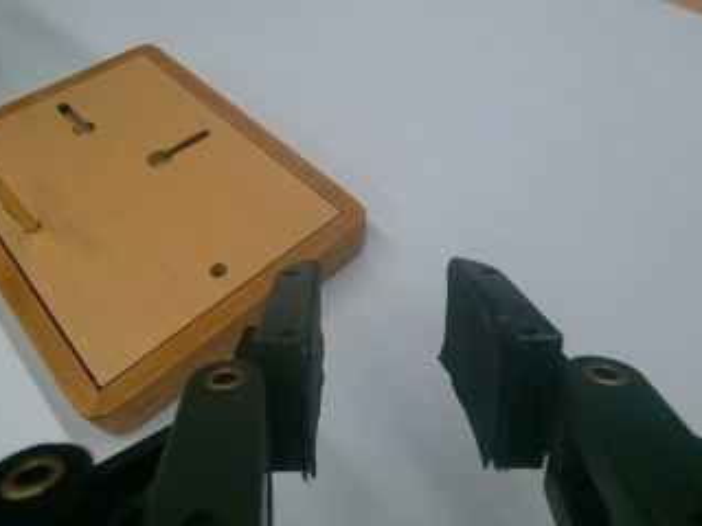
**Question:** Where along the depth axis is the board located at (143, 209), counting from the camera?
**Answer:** 18.9 centimeters

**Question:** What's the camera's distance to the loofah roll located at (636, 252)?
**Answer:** Not in view

